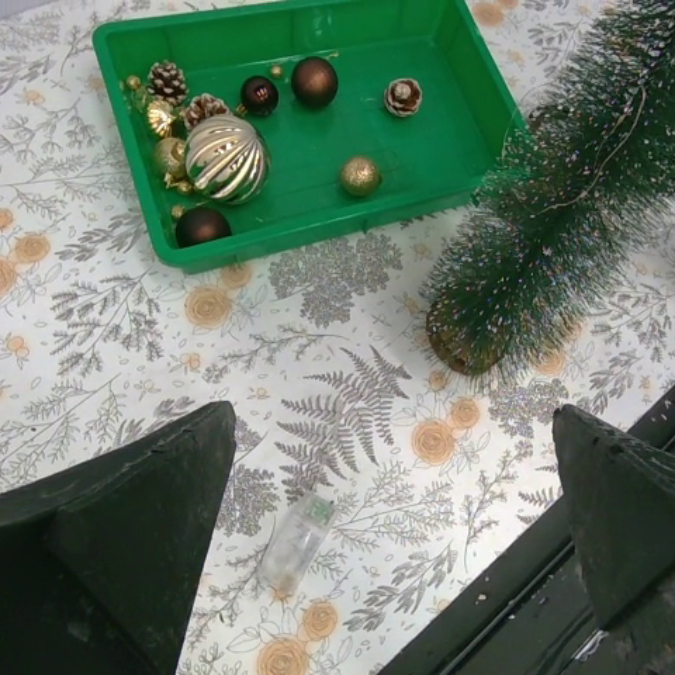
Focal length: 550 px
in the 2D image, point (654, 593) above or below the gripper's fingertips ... below
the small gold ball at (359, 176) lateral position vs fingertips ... 37 mm to the left
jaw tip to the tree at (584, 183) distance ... 210 mm
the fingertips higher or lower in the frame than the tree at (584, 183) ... lower
